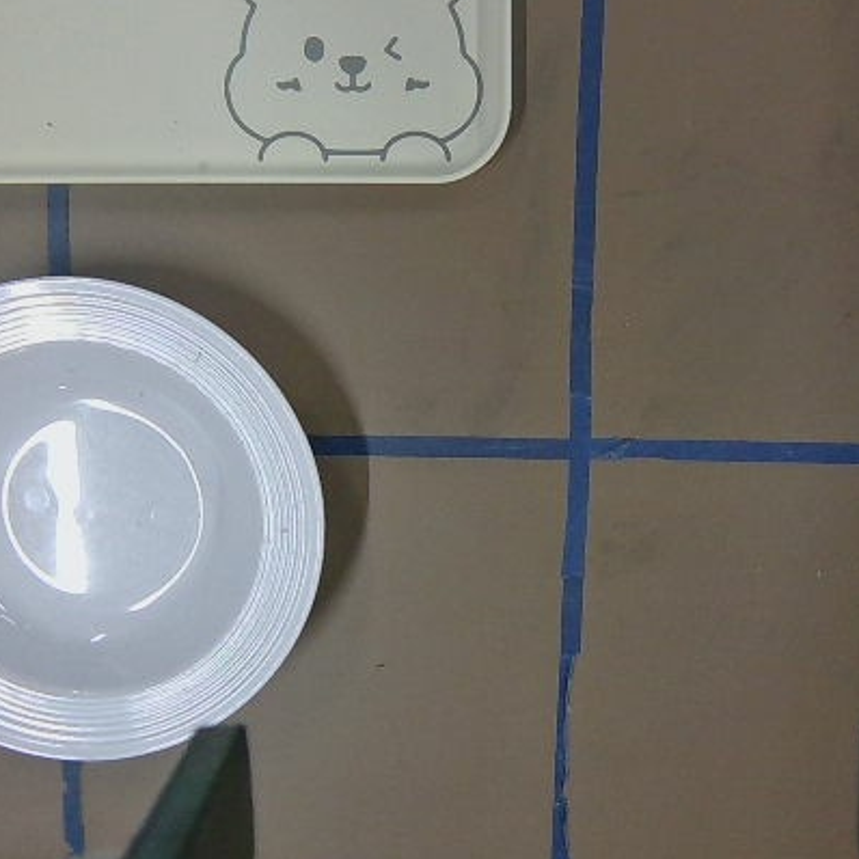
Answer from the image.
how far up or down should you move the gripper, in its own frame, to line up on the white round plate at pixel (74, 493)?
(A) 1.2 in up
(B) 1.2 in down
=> B
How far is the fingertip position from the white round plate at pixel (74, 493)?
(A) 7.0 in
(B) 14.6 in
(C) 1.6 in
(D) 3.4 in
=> B
